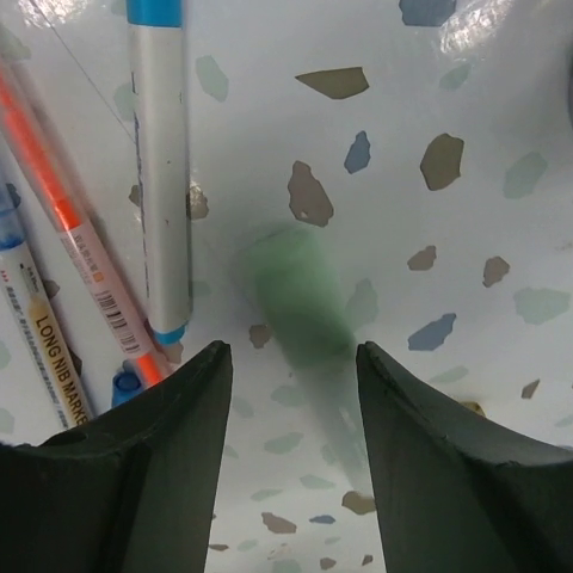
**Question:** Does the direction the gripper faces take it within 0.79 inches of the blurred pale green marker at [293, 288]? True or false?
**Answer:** true

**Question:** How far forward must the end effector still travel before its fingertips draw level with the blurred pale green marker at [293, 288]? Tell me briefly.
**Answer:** Approximately 0.7 inches.

